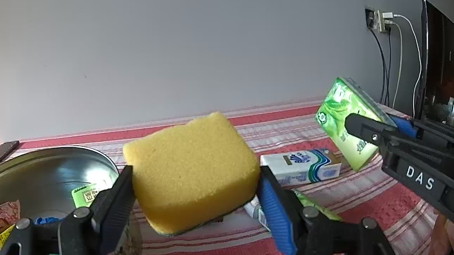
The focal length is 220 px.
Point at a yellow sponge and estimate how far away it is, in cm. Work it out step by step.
Location: (192, 166)
Edge pixels: (134, 195), (252, 151)
Size in pixels = √((252 - 134)² + (195 - 151)²) = 126 px
Physical size ≈ 6.5 cm
Depth = focal length × physical size / size in pixels = 220 × 6.5 / 126 = 11.3 cm
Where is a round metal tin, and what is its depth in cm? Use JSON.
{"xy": [25, 190], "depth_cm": 22.7}
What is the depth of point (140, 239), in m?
0.182
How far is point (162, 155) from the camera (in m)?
0.115
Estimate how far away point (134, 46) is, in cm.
46.7
